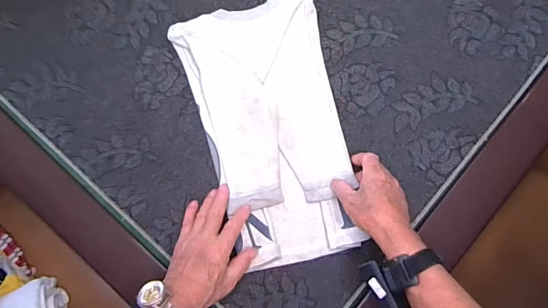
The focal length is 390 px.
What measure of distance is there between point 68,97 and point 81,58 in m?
0.07

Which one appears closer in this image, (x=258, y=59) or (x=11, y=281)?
(x=258, y=59)

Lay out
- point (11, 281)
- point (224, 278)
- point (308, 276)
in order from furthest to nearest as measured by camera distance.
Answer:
point (11, 281), point (308, 276), point (224, 278)

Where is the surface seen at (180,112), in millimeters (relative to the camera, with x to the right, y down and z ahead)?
(-156, -69, 644)

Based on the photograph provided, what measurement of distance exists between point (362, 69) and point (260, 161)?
0.24 metres

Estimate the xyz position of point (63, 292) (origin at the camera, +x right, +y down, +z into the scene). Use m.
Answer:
(-0.460, 0.301, 0.851)

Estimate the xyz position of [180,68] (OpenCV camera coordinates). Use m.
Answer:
(-0.160, -0.146, 0.654)

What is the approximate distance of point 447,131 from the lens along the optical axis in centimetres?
66.2

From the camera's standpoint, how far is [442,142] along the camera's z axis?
2.162ft

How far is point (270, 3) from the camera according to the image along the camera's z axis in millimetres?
665

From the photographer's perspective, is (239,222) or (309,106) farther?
(309,106)

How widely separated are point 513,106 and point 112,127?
2.168 feet

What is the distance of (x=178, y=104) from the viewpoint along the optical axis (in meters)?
0.65

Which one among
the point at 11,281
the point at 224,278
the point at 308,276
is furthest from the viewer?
the point at 11,281

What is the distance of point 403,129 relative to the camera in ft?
2.17

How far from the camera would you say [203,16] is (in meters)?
0.65

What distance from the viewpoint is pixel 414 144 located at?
0.66 m

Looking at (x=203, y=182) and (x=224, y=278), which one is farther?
(x=203, y=182)

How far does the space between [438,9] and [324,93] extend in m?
0.26

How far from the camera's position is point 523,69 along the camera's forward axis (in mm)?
679

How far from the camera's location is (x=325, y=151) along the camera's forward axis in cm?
63.4

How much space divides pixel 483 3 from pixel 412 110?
0.23m

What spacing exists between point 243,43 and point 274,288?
0.40 m
